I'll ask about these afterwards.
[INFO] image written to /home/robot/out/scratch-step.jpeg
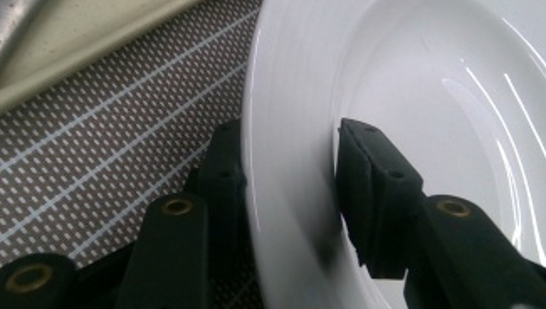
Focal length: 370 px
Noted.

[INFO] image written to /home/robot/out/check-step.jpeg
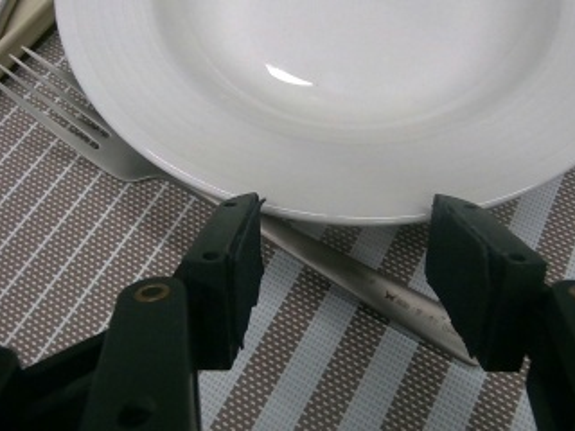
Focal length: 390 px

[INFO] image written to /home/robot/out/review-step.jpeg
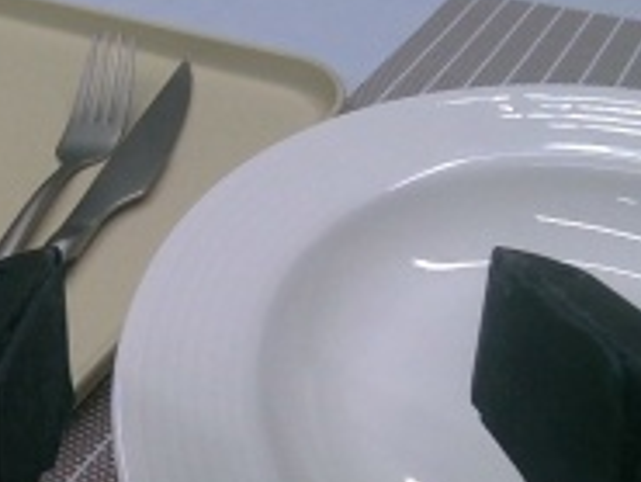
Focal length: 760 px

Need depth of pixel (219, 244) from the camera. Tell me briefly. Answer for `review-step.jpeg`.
About 7.5 inches from the camera.
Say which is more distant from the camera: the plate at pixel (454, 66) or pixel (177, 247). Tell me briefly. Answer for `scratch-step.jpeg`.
I think the plate at pixel (454, 66).
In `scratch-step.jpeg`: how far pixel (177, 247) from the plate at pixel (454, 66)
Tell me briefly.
I get 6.0 inches.
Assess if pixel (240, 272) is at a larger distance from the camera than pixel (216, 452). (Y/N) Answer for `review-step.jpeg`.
Y
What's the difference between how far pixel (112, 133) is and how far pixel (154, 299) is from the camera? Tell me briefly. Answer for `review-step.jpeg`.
4.3 inches, approximately.
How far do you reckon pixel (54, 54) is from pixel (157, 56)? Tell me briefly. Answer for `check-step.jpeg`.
roughly 2.8 inches
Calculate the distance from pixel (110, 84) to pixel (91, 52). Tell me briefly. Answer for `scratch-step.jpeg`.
Straight line: 0.6 inches.
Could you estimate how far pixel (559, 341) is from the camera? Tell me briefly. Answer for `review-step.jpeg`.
Estimated at 3.4 inches.
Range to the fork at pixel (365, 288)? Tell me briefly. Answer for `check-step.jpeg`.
5.1 inches or so.
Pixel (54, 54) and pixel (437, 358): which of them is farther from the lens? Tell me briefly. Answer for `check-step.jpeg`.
The farther one is pixel (54, 54).
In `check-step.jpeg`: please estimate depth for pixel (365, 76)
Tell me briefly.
Roughly 6.1 inches from the viewpoint.
